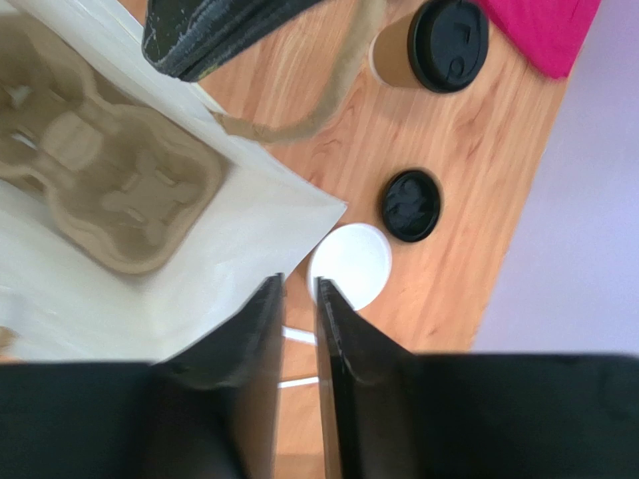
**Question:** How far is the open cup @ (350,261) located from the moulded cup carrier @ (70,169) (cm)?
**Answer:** About 24.8cm apart.

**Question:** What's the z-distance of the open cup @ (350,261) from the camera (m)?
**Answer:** I'd estimate 0.407m.

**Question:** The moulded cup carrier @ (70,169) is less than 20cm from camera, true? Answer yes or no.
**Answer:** No.

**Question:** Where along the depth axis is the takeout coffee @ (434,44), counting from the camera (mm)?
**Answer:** 381mm or so.

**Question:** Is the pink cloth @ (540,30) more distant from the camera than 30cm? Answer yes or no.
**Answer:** Yes.

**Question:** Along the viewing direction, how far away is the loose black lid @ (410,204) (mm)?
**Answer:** Roughly 537mm from the viewpoint.

